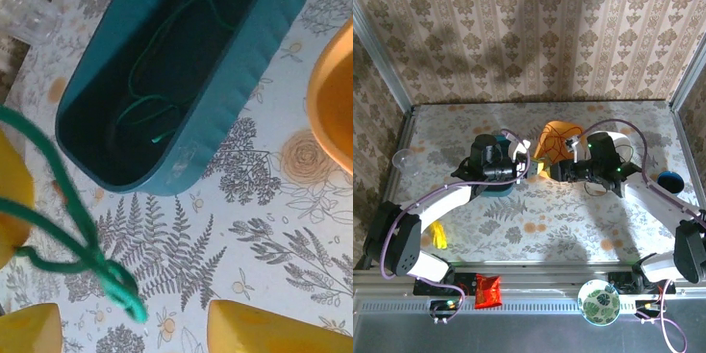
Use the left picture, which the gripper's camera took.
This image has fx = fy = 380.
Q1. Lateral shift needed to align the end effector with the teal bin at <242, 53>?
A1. Roughly 7.7 centimetres right for the teal bin at <242, 53>.

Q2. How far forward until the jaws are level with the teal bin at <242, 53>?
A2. Close to 19.5 centimetres.

